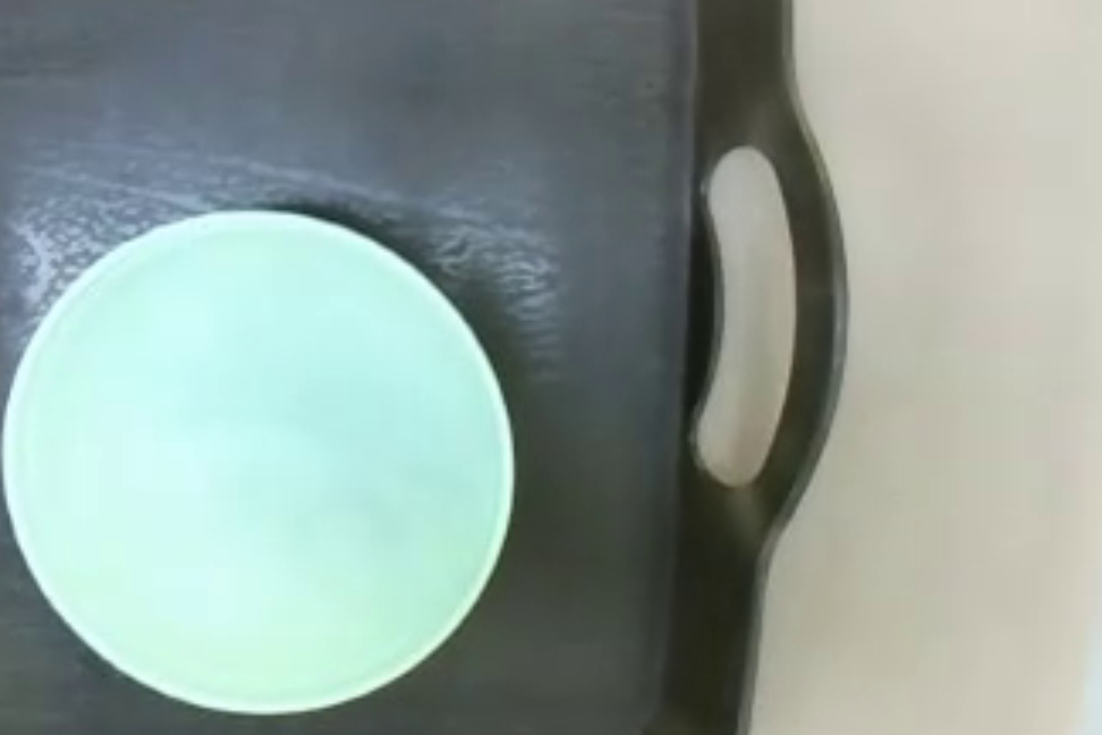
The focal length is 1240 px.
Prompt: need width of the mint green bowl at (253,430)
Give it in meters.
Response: 0.113 meters

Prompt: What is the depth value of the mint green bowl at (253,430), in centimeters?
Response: 28.2 centimeters

